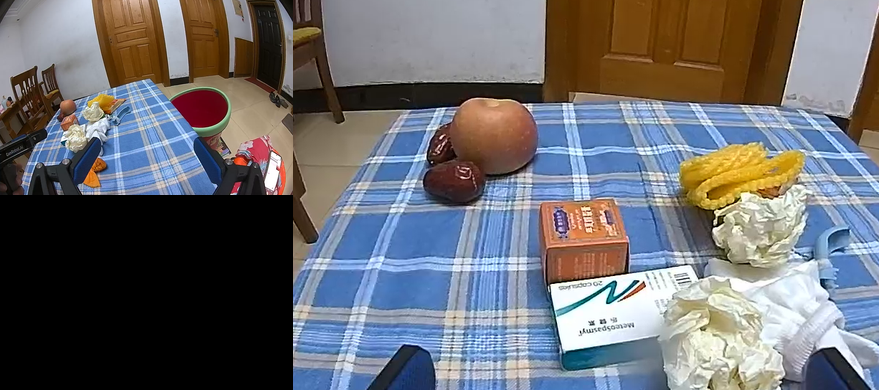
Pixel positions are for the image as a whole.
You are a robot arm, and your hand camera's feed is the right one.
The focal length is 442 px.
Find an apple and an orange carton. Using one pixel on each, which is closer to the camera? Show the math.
Apple: at (494, 135), depth ≈ 34.3 cm
Orange carton: at (584, 235), depth ≈ 24.9 cm
Compare the depths: 24.9 < 34.3
Closer: orange carton
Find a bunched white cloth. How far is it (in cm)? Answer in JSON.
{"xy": [800, 314], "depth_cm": 22.7}
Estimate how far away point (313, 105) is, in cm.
170.5
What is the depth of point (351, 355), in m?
0.216
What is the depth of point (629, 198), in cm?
36.1
